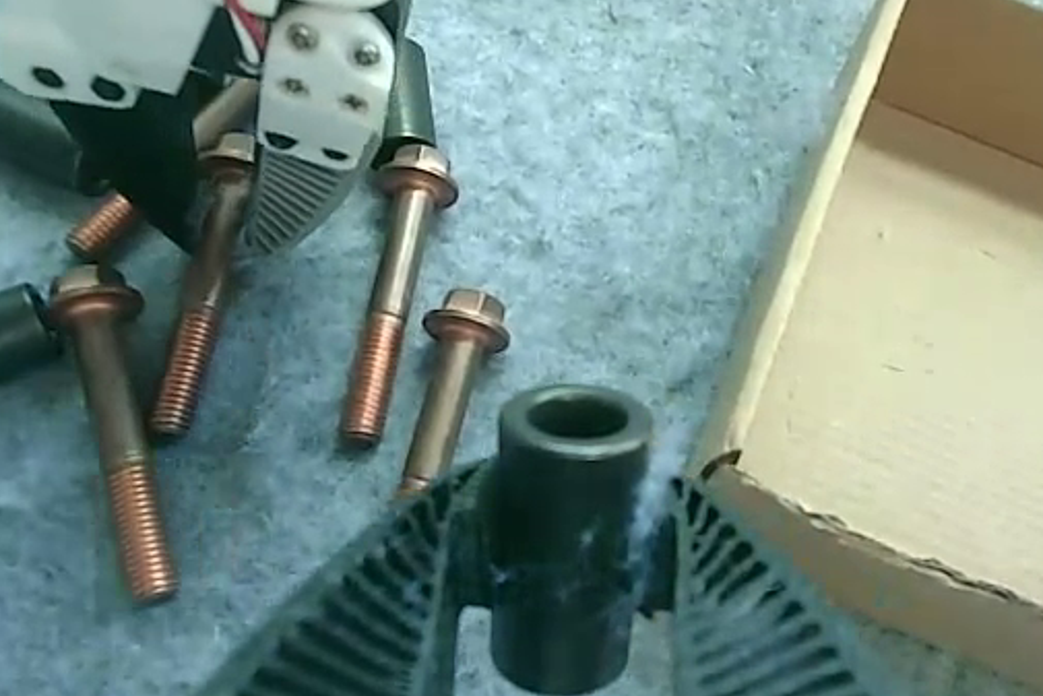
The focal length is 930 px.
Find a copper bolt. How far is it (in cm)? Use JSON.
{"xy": [91, 298], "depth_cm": 20.3}
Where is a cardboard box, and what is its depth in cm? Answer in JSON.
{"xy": [982, 418], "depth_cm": 23.6}
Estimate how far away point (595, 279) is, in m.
0.24
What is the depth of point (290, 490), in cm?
20.2
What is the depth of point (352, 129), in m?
0.17
